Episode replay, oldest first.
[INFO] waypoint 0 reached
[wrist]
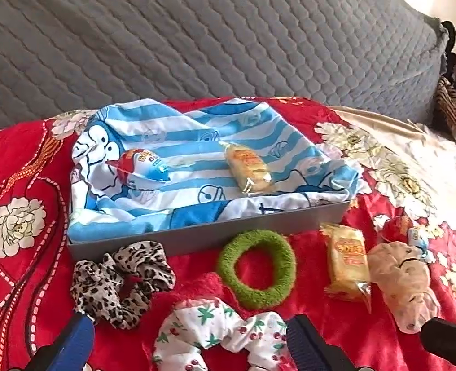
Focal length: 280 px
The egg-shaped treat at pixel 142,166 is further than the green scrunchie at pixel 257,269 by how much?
approximately 4.8 centimeters

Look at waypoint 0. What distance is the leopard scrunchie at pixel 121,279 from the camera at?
approximately 20.8 centimeters

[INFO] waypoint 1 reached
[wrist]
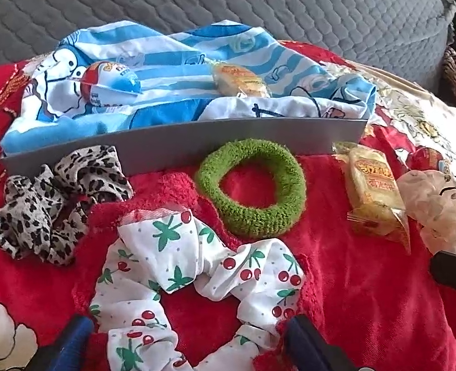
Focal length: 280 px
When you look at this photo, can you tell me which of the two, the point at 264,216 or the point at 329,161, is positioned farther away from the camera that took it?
the point at 329,161

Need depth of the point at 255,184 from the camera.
approximately 19.0 centimeters

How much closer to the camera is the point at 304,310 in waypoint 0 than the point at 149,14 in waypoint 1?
28.4 centimeters

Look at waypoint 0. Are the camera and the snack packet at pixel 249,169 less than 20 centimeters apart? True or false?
false

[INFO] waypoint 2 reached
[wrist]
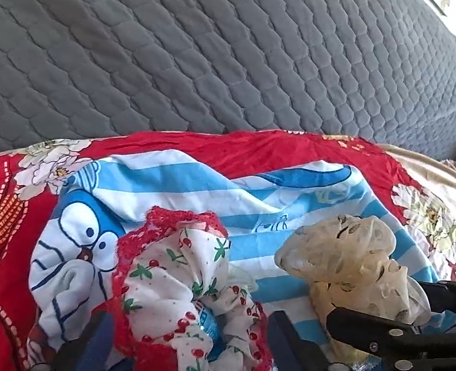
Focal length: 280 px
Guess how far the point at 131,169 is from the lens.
approximately 19.9 centimeters

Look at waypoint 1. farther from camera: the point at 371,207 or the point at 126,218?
the point at 371,207

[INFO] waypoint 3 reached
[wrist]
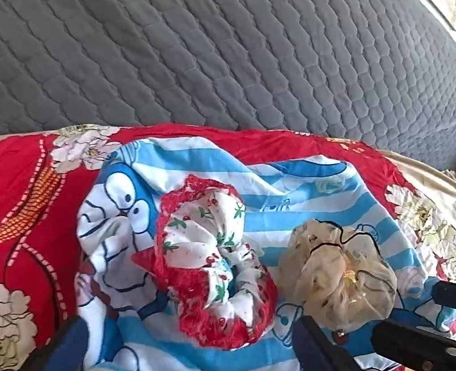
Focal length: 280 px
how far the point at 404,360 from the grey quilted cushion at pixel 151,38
approximately 49.7 centimeters

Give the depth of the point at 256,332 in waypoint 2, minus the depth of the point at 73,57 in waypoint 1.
-12.3 centimeters

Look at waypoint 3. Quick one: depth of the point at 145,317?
approximately 17.5 centimeters

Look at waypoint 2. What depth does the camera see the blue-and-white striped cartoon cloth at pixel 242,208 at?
approximately 22.4 centimeters

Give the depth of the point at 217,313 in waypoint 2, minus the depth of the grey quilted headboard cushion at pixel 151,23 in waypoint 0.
-39.4 centimeters

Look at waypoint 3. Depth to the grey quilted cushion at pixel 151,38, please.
approximately 40.8 centimeters

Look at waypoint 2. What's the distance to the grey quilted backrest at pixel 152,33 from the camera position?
approximately 37.3 centimeters

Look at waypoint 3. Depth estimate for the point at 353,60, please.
approximately 57.0 centimeters

